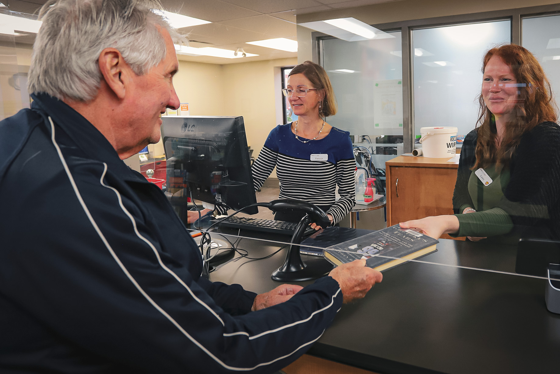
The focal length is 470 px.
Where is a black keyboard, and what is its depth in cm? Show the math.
Pixel: (260, 224)
Edges: (221, 222), (296, 228)
Size in pixels = √((296 − 221)² + (228 − 222)²) = 75 px
Physical size ≈ 26.6 cm
Distance from the camera = focal length × physical size ÷ size in pixels = 470 × 26.6 ÷ 75 = 166.7 cm
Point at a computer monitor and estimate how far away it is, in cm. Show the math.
Pixel: (208, 161)
Edges: (173, 116), (248, 213)
Size in pixels = √((248 − 173)² + (213 − 116)²) = 123 px
Physical size ≈ 40.0 cm
Distance from the camera = focal length × physical size ÷ size in pixels = 470 × 40.0 ÷ 123 = 152.8 cm
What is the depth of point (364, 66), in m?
1.674
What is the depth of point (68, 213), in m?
0.732
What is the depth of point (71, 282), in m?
0.726
